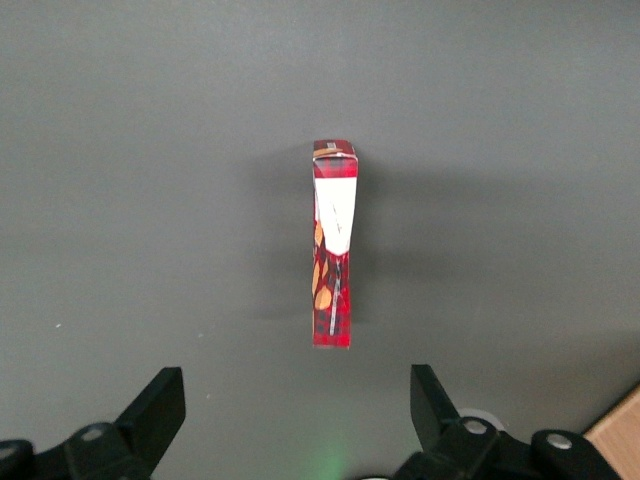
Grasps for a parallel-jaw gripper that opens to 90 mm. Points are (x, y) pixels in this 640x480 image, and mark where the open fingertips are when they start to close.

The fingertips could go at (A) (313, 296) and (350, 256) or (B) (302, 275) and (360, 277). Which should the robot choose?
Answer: B

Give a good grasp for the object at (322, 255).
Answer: [[304, 250], [357, 250]]

